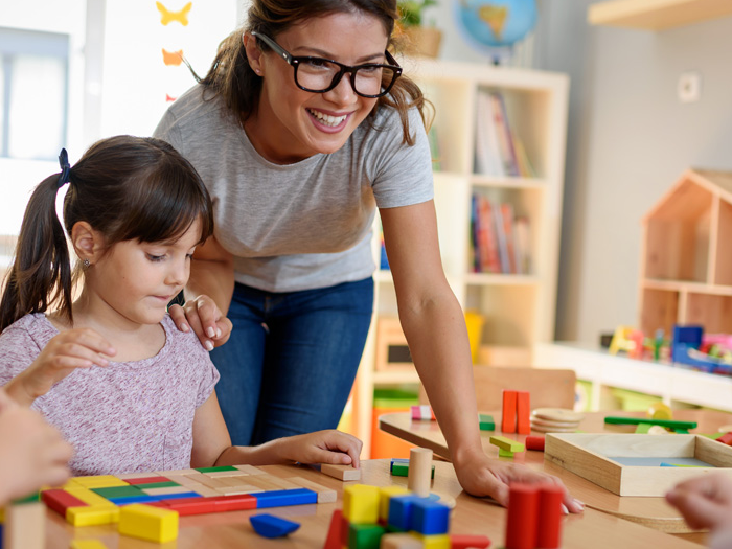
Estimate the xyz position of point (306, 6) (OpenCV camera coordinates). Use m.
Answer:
(-0.09, -0.40, 1.33)

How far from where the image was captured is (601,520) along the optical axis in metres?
1.02

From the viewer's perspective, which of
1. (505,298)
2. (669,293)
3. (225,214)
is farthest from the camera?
(505,298)

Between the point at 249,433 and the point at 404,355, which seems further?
the point at 404,355

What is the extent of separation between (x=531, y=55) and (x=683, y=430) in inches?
114

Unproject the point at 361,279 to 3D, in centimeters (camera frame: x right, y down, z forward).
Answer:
(-1, 1, 191)

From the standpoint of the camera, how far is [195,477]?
1.07 m

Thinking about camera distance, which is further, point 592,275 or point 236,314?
point 592,275

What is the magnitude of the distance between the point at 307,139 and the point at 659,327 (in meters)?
2.39

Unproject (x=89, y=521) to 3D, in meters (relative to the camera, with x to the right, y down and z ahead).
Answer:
(-0.27, 0.24, 0.89)

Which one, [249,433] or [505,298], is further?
[505,298]

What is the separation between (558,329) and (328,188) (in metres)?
2.81

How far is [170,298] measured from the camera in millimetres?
1387

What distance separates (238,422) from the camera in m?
1.74

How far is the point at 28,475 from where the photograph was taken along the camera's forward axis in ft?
2.22

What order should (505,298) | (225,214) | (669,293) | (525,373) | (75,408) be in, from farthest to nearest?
(505,298) > (669,293) > (525,373) > (225,214) > (75,408)

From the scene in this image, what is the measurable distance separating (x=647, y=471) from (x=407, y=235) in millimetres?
526

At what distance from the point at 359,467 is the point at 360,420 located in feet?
7.87

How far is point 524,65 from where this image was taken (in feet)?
13.7

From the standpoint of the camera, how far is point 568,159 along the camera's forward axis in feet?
13.5

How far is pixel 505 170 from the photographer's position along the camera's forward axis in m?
3.83

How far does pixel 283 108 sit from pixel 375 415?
231cm

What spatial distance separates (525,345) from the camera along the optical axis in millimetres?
3897
